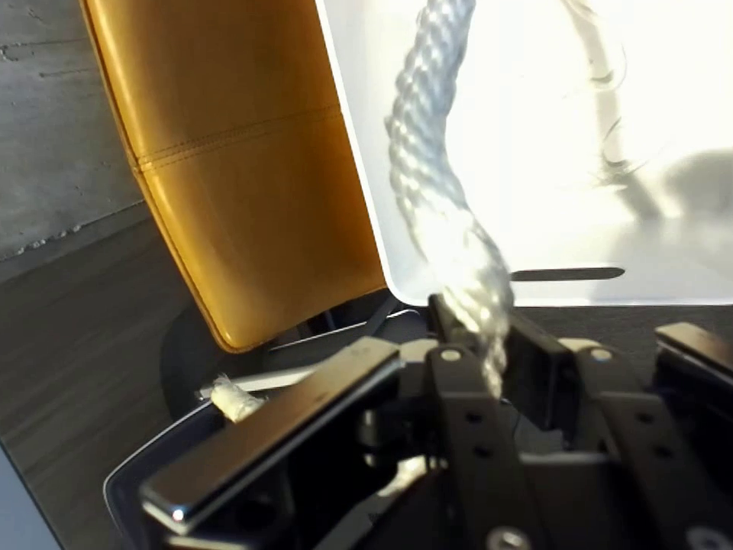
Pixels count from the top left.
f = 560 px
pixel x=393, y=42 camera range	0.535 m
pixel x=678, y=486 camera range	0.078 m
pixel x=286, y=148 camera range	0.550 m
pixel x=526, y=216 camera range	0.590 m
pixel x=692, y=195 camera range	0.508 m
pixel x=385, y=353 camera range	0.129 m
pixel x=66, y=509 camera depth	1.141 m
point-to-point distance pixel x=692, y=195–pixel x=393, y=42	0.311 m
